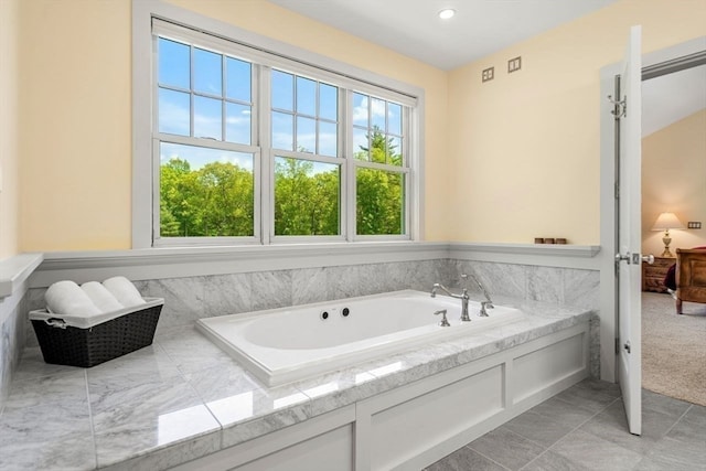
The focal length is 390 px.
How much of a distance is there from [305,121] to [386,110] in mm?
865

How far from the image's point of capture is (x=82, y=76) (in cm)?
195

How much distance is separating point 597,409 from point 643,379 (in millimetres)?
729

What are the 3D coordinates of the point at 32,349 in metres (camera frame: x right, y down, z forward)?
(-1.49, 0.53, 1.79)

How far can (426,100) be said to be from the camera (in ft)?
11.4

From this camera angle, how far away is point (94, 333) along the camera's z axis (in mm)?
1554

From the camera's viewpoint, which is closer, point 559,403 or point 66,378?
point 66,378

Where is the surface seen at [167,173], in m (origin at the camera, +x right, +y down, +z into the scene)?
(-1.10, -0.37, 2.29)

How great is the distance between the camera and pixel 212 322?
216 cm

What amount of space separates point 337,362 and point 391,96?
242 centimetres

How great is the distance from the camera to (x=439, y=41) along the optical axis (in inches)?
120

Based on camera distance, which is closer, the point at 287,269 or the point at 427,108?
the point at 287,269

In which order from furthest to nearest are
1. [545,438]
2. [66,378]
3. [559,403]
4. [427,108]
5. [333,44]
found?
[427,108], [333,44], [559,403], [545,438], [66,378]

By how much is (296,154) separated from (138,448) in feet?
6.82

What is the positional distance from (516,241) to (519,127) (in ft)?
3.02

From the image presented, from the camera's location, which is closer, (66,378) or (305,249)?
(66,378)

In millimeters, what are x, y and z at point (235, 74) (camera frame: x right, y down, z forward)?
(-770, -1056, 2527)

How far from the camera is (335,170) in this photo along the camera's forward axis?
302cm

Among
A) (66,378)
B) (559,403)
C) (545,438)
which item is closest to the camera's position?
(66,378)

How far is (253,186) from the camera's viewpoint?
2.58 m

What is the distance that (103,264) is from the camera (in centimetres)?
197

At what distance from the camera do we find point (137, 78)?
6.82 ft

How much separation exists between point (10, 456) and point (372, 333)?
206 centimetres
